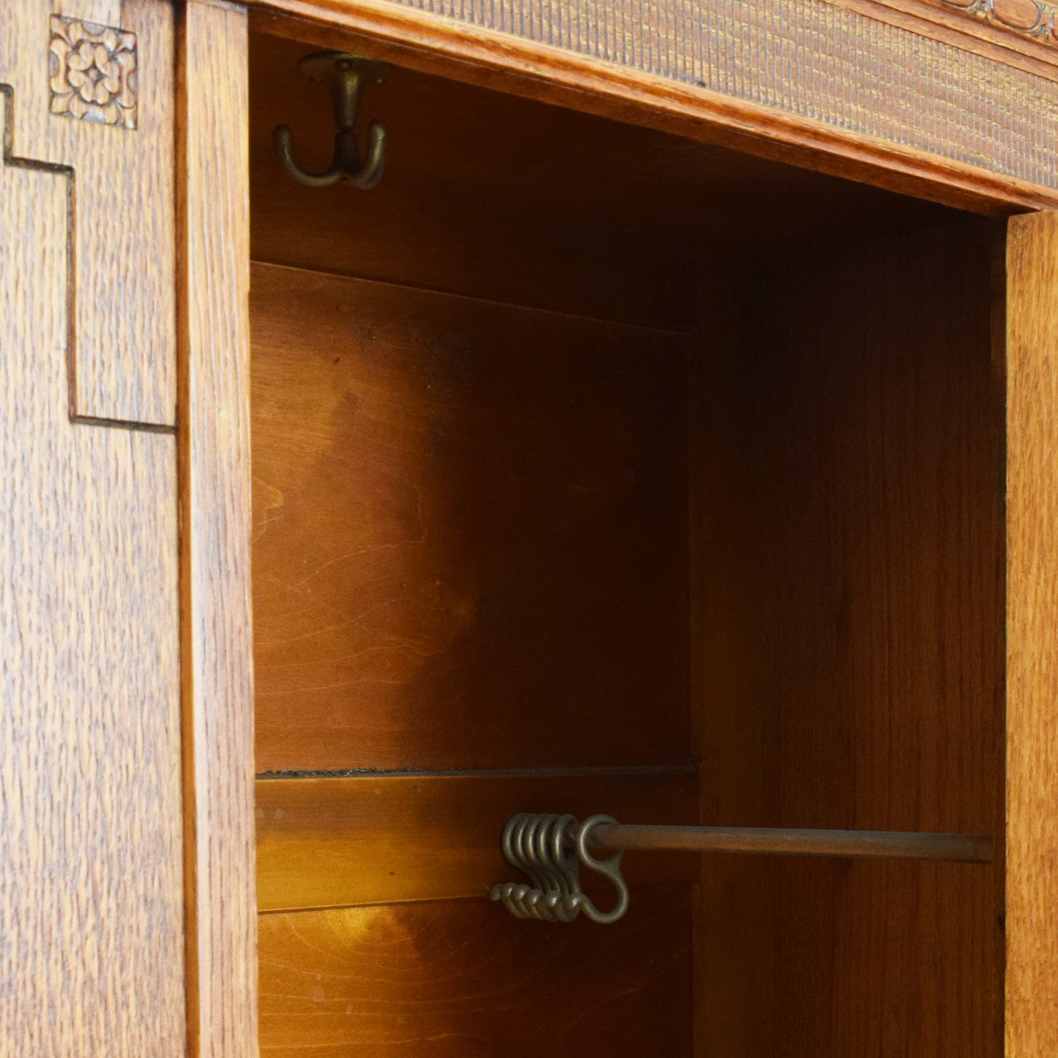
Query: Which sits in front relative to the camera, the metal hanging rail at pixel x=575, y=846 or the carved floral rosette at pixel x=93, y=72?
[a] the metal hanging rail
[b] the carved floral rosette
Result: [b]
Query: the carved floral rosette at pixel x=93, y=72, width
[a] 0.08 m
[b] 0.04 m
[c] 0.02 m
[d] 0.18 m
Result: [b]
